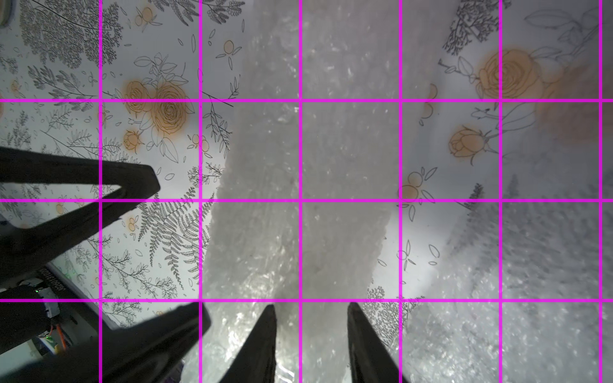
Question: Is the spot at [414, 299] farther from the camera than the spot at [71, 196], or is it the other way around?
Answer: The spot at [71, 196]

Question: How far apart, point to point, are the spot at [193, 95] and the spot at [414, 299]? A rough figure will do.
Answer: 23cm

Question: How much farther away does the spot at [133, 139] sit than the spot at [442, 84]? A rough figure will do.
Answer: 8cm

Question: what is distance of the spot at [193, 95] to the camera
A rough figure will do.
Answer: 19cm

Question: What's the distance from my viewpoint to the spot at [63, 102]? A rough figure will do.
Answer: 23cm

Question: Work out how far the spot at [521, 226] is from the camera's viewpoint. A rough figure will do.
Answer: 13cm

